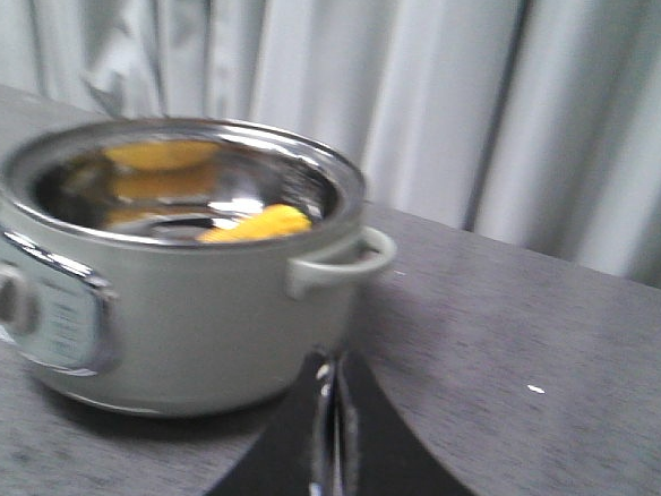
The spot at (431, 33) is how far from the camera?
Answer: about 23 in
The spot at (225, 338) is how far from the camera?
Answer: about 12 in
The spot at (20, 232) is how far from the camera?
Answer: about 12 in
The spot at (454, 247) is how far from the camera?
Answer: about 24 in
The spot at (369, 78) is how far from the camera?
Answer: about 27 in
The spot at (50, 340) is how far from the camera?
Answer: about 12 in
